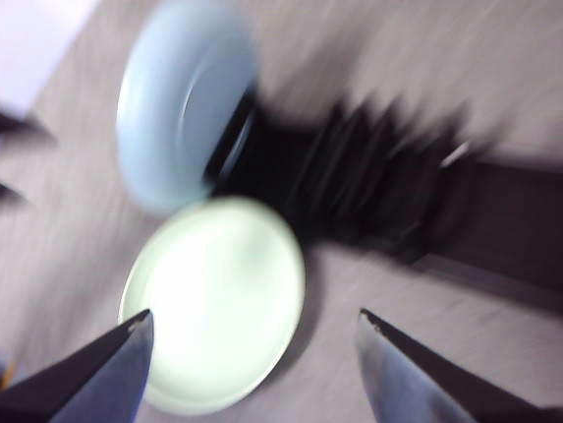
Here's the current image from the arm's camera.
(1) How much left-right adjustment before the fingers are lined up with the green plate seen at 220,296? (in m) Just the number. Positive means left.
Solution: 0.034
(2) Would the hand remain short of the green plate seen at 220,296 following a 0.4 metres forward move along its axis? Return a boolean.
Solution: False
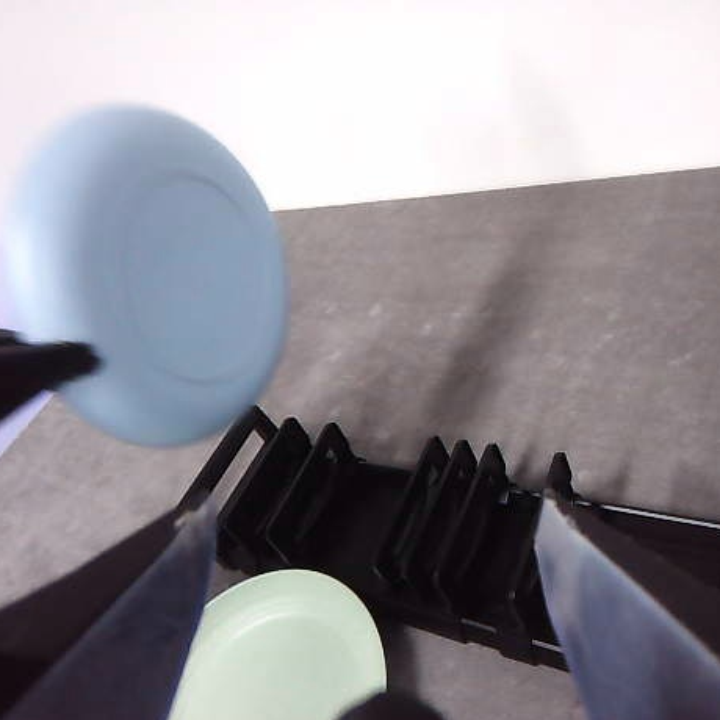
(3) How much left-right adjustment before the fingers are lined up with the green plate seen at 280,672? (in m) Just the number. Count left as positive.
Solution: 0.070
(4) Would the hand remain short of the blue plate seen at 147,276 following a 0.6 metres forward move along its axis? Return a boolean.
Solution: False
